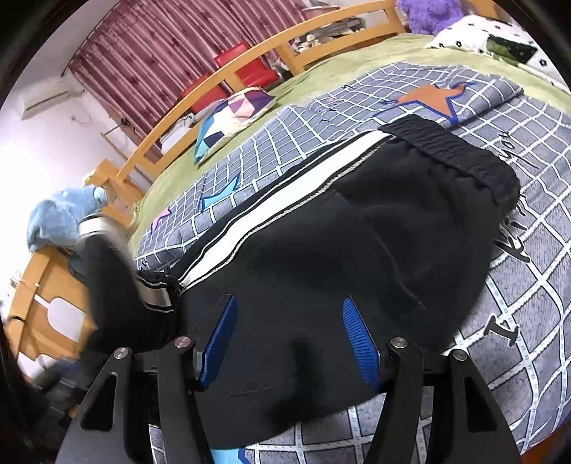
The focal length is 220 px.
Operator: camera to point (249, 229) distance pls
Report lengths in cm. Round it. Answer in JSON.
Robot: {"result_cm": 25}
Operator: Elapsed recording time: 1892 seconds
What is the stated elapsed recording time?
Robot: 1892 seconds
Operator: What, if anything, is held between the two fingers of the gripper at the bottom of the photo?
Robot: The gripper's fingers are open and hold nothing between them.
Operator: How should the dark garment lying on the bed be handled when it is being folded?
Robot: It should be grasped gently by its edges and smoothed flat before each fold.
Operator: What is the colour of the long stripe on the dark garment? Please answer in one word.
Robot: White
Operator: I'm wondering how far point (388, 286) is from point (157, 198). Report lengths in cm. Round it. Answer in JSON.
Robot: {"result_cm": 99}
